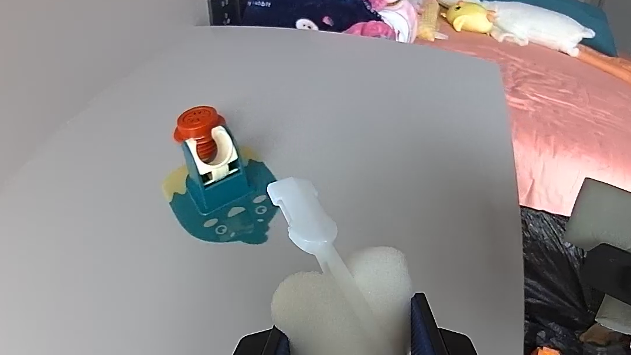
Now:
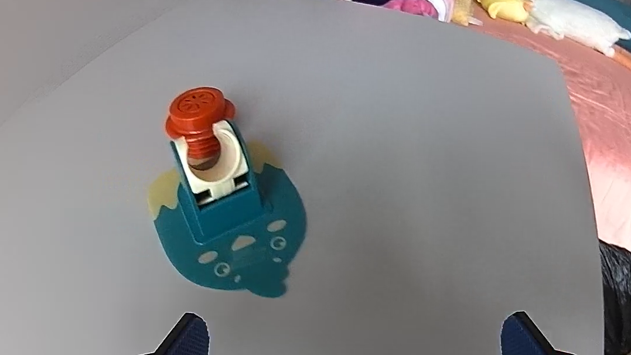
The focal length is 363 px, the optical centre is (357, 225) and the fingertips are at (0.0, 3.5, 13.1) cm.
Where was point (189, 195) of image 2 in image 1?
[197, 180]
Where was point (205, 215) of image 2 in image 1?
[208, 193]
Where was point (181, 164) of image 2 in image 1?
[191, 154]
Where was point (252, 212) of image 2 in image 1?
[242, 190]
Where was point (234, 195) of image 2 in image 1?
[229, 177]
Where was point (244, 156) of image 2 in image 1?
[235, 148]
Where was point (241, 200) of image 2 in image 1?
[233, 181]
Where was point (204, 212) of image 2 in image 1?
[207, 191]
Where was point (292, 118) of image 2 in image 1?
[271, 125]
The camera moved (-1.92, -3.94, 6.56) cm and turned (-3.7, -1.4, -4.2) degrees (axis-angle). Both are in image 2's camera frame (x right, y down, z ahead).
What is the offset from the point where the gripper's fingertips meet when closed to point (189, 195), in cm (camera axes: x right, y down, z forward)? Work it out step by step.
In image 1: (197, 180)
Lens distortion: too large to triangulate
Estimated depth ≈ 14.9 cm
Right of the camera ≈ -7.5 cm
Down from the camera ≈ -1.3 cm
Offset = (right, down, depth) - fingertips = (-7.5, -1.3, 14.9) - (0.0, 3.5, 13.1) = (-7.5, -4.8, 1.8) cm
Between the fingers? no
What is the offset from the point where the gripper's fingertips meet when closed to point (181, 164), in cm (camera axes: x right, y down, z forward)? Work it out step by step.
In image 1: (191, 154)
Lens distortion: too large to triangulate
Estimated depth ≈ 14.4 cm
Right of the camera ≈ -7.7 cm
Down from the camera ≈ -2.7 cm
Offset = (right, down, depth) - fingertips = (-7.7, -2.7, 14.4) - (0.0, 3.5, 13.1) = (-7.7, -6.2, 1.3) cm
Between the fingers? no
